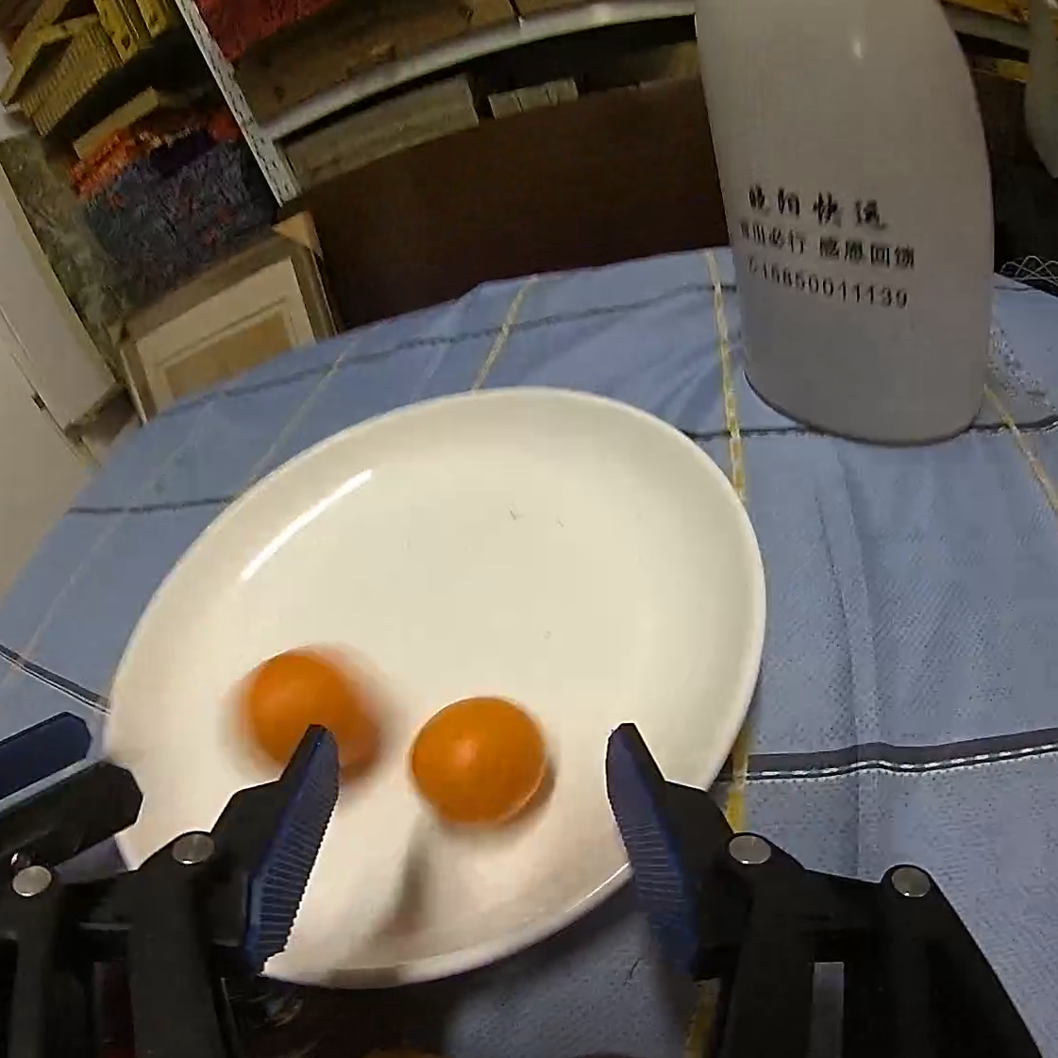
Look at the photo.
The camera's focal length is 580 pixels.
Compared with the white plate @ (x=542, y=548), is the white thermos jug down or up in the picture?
Up
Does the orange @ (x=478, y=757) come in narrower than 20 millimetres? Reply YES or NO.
NO
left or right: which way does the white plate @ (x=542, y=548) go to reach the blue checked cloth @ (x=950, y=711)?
Right
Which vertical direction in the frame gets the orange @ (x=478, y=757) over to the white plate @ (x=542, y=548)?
Up
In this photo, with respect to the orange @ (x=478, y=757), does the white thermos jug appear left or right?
Right
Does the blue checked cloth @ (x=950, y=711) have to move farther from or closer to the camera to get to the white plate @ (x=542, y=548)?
Farther
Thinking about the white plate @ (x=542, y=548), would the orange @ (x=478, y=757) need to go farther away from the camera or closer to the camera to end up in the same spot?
Farther
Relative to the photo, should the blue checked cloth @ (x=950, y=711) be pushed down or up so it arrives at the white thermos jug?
Up
